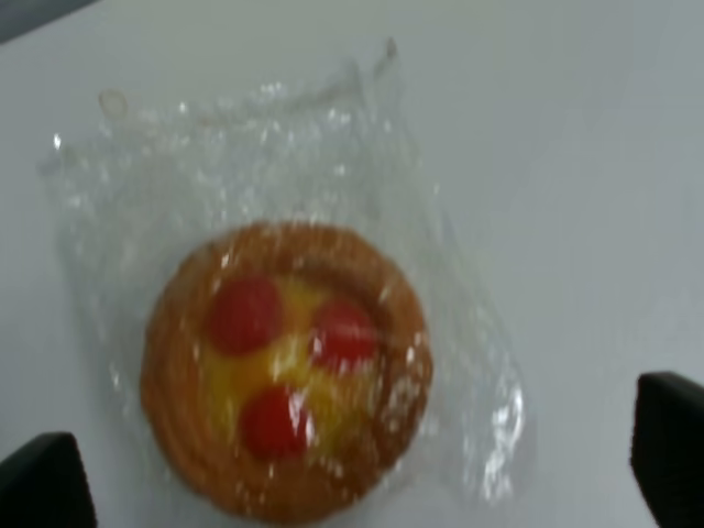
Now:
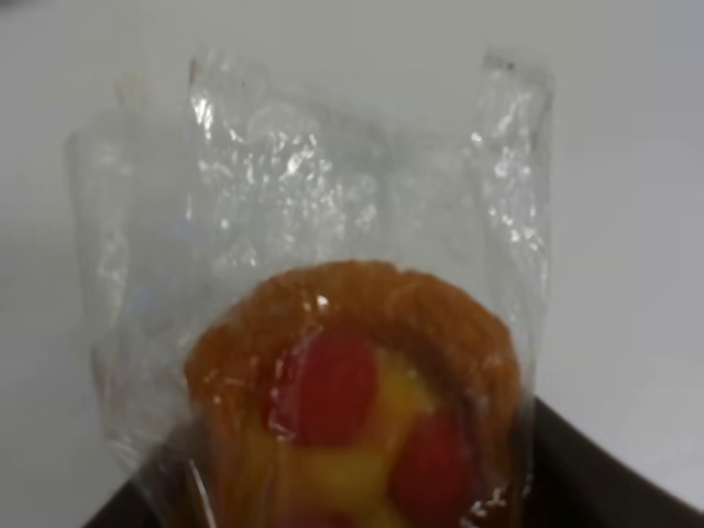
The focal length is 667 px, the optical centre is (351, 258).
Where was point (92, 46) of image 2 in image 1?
[79, 80]
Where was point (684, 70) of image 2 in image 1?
[556, 52]
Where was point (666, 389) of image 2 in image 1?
[553, 306]
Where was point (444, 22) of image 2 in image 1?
[358, 33]
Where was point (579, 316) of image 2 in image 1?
[480, 255]
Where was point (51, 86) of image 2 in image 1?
[49, 113]
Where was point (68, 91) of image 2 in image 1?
[63, 116]
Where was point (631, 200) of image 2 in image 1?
[518, 160]
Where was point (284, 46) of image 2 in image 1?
[230, 65]
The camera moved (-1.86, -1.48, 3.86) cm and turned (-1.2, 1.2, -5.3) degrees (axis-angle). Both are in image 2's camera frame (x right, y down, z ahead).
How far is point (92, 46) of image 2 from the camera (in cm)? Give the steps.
In image 1: (79, 80)
Lens distortion: small
Corrected for the turn = (79, 80) rotated by (1.2, -1.2, 5.3) degrees = (79, 38)
Shift in x = 79 - 92 = -13 px
Pixels from centre = 79 - 351 = -272 px
Depth = (focal length * move right - pixels from centre * move ahead) / shift = (667 * (-1.86) - (-272) * 3.86) / (-13) = (-1240.62 - (-1049.92)) / (-13) = -190.7 / (-13) = 14.7 cm
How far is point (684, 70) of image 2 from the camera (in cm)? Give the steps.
In image 1: (556, 52)
Lens distortion: small
Corrected for the turn = (556, 52) rotated by (1.2, -1.2, 5.3) degrees = (561, 57)
Shift in x = 561 - 684 = -123 px
Pixels from centre = 561 - 351 = 210 px
Depth = (focal length * move right - pixels from centre * move ahead) / shift = (667 * (-1.86) - 210 * 3.86) / (-123) = (-1240.62 - 810.6) / (-123) = -2051.22 / (-123) = 16.7 cm
